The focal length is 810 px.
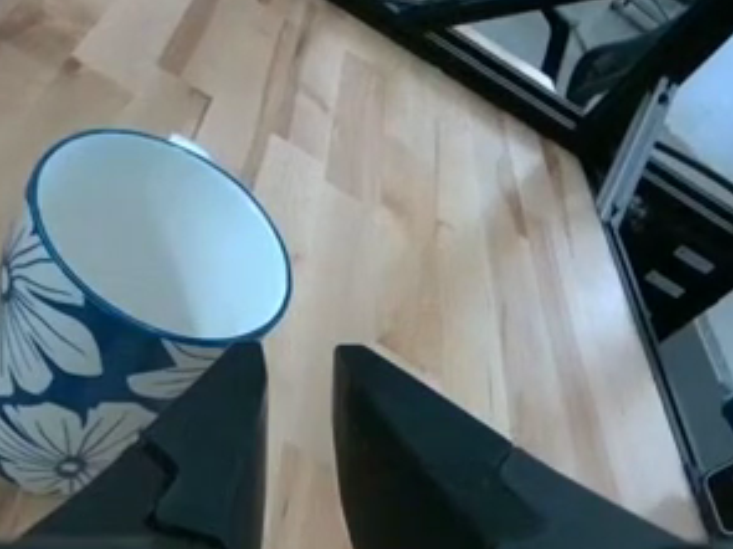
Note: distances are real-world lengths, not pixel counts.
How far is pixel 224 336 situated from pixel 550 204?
55.3 cm

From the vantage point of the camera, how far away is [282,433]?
1.055 ft

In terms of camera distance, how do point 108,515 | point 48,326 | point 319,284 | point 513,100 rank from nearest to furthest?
point 108,515
point 48,326
point 319,284
point 513,100

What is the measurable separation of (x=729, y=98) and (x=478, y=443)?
4.402m

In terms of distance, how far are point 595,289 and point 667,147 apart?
0.367 meters

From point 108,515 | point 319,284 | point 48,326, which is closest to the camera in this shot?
point 108,515

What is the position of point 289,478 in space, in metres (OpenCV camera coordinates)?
(-0.030, 0.077, 0.307)

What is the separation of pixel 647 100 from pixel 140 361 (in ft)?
2.444

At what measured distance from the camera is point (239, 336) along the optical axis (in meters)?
0.216

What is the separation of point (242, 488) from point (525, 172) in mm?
698

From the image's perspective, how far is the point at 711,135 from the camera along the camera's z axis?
4141 mm

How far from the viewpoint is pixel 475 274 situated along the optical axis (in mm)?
561

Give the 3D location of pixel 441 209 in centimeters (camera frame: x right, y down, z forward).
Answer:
(5.1, -4.7, 59.5)

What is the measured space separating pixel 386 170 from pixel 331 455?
299 mm

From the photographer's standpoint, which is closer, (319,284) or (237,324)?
(237,324)

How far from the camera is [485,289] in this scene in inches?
21.84

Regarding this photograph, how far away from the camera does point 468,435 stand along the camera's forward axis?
8.0 centimetres

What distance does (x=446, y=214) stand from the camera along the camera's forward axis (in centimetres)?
59.4

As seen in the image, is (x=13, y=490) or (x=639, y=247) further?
(x=639, y=247)

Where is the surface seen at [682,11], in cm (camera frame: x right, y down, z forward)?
(29.7, -25.4, 81.8)

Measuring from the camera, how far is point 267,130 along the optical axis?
1.699 ft

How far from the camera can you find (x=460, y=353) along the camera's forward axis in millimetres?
488

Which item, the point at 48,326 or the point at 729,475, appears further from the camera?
the point at 729,475
